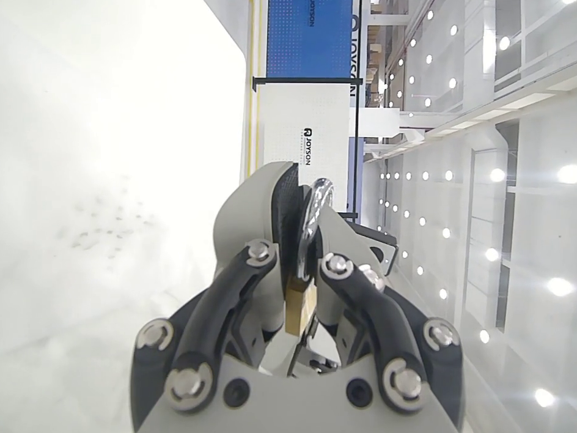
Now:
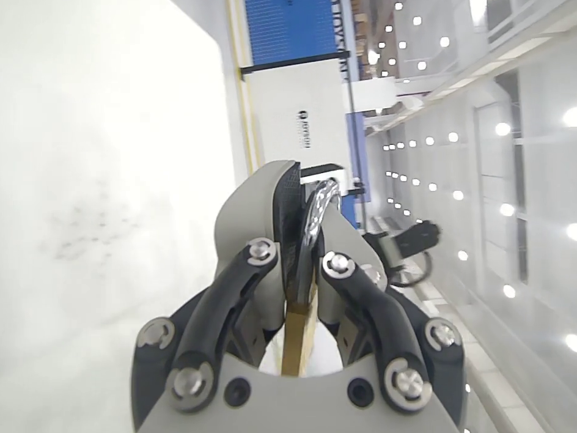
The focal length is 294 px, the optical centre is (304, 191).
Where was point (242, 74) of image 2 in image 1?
[255, 84]
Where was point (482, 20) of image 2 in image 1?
[491, 68]
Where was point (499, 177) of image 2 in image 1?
[488, 221]
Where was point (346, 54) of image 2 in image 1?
[358, 80]
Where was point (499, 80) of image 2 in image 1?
[500, 127]
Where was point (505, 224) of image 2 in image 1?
[489, 268]
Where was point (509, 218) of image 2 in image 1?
[493, 263]
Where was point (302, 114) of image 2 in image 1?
[307, 131]
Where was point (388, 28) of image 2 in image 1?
[400, 62]
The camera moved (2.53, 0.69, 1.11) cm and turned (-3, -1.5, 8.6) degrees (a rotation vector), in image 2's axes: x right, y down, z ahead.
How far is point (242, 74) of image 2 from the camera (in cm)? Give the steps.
In image 1: (255, 84)
Lens distortion: small
Corrected for the turn = (255, 84) rotated by (3, 1.5, -8.6) degrees = (245, 75)
Parallax in x = 245 − 242 = 3 px, too small to triangulate
Depth by eye ≈ 314.0 cm
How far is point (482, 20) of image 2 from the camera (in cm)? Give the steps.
In image 1: (491, 68)
Lens distortion: too large to triangulate
Depth by eye ≈ 513.1 cm
